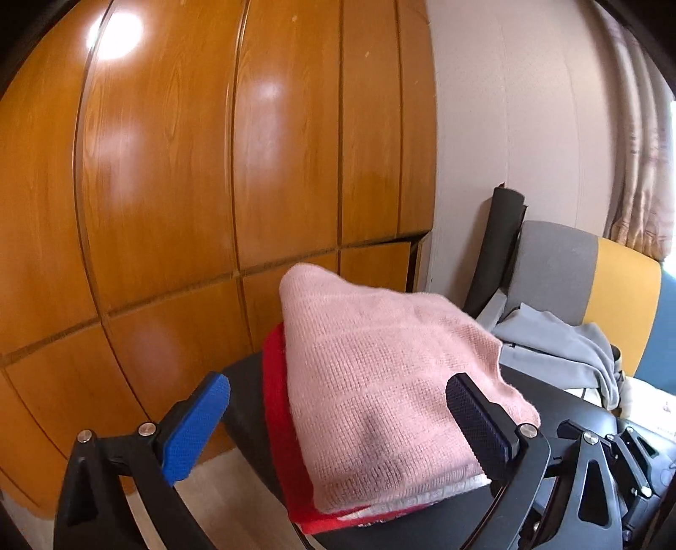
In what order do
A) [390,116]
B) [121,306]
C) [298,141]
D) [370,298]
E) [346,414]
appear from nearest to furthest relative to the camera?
[346,414] → [370,298] → [121,306] → [298,141] → [390,116]

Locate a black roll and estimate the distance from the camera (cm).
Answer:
(499, 246), 104.7 cm

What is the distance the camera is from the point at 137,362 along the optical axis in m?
0.55

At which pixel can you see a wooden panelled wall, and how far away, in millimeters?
[211, 169], 573 millimeters

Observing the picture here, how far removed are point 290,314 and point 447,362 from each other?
180 millimetres

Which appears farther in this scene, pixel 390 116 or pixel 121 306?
pixel 390 116

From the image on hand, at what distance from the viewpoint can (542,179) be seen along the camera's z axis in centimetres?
90.2

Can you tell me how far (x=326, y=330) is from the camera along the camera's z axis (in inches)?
10.23

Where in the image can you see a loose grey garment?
(558, 347)

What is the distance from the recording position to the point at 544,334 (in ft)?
2.34

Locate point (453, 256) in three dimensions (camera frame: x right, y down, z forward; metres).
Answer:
(0.704, -0.236, 1.441)

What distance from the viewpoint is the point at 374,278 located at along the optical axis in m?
1.16

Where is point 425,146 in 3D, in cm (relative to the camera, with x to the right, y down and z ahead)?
(48.5, -82.1, 119.8)

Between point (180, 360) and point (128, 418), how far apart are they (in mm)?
286

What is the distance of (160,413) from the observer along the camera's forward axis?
0.63 m

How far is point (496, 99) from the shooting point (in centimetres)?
90.0

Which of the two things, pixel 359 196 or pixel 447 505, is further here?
pixel 359 196

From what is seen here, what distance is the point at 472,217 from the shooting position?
4.195ft

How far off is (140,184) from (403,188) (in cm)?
109.9

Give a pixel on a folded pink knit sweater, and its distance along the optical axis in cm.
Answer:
(380, 372), 21.7 cm

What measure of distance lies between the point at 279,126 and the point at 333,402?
2.558 feet

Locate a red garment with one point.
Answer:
(279,423)
